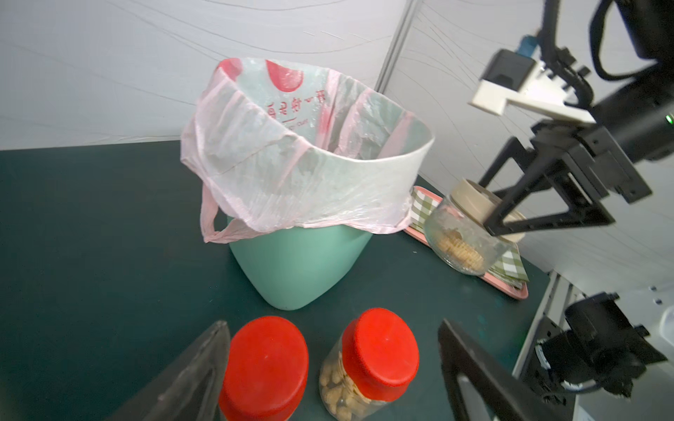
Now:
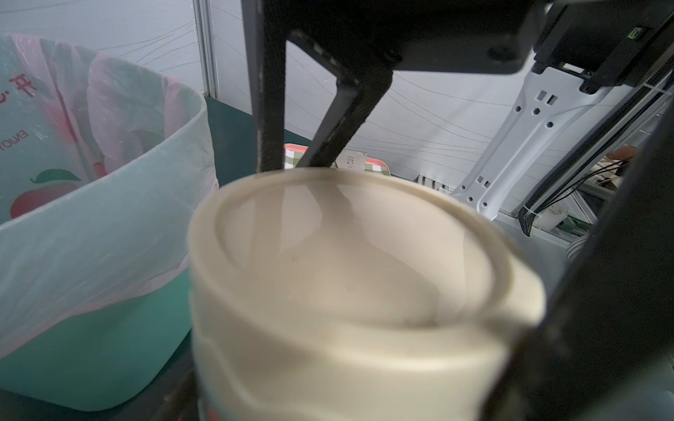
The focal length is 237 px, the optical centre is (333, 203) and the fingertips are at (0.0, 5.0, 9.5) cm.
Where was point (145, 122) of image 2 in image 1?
[373, 135]
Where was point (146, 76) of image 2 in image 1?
[391, 108]
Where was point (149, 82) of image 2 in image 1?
[391, 112]
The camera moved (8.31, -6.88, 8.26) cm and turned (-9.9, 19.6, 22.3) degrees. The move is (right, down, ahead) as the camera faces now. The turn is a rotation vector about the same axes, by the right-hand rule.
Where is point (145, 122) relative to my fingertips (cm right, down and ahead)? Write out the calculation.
Same point in image 1: (373, 135)
Lens distortion: small
With the camera's turn undone = (373, 135) rotated by (9.9, -19.6, -22.3) degrees = (253, 92)
Disparity in x = 253 - 145 = 108 px
Pixels from centre = 253 - 333 = -80 px
Depth = (focal length * move right - pixels from centre * move ahead) / disparity = (237 * 8.31 - (-80) * 8.26) / 108 = (1969.47 - (-660.8)) / 108 = 2630.27 / 108 = 24.4 cm
Right of the camera ~ -19.4 cm
Down from the camera ~ -7.8 cm
From the fingertips = (right, down, depth) - fingertips = (-19.4, -7.8, 24.4) - (0.0, 5.0, 9.5) = (-19.4, -12.8, 14.9) cm
Would the fingertips close on that exact spot? no
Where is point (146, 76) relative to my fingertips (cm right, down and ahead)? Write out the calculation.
Same point in image 1: (391, 108)
Lens distortion: small
With the camera's turn undone = (391, 108) rotated by (9.9, -19.6, -22.3) degrees = (259, 56)
Disparity in x = 259 - 146 = 113 px
Pixels from centre = 259 - 333 = -74 px
Depth = (focal length * move right - pixels from centre * move ahead) / disparity = (237 * 8.31 - (-74) * 8.26) / 113 = (1969.47 - (-611.24)) / 113 = 2580.71 / 113 = 22.8 cm
Right of the camera ~ -18.1 cm
Down from the camera ~ -11.5 cm
From the fingertips = (right, down, depth) - fingertips = (-18.1, -11.5, 22.8) - (0.0, 5.0, 9.5) = (-18.1, -16.5, 13.3) cm
Would the fingertips close on that exact spot? no
